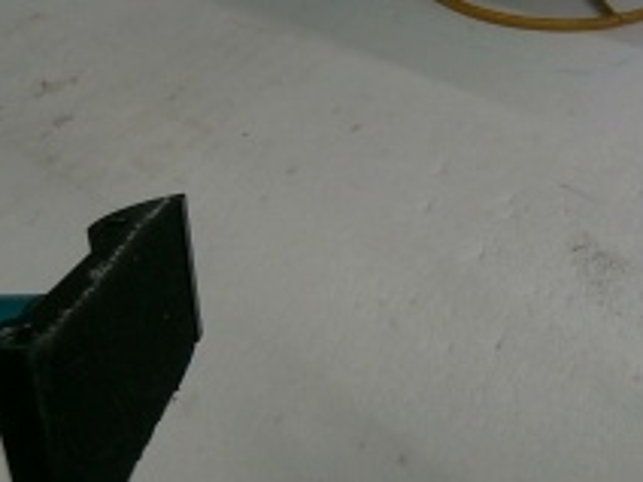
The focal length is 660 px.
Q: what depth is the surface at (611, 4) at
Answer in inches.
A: 11.9 in.
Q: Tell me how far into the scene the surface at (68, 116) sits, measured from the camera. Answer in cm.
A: The depth is 29.5 cm.
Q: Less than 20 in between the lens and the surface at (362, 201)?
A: Yes.
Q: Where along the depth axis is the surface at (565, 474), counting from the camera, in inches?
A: The depth is 6.3 in.
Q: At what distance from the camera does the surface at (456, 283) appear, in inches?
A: Looks like 8.0 in.
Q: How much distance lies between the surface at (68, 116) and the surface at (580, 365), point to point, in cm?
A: Roughly 23.2 cm.
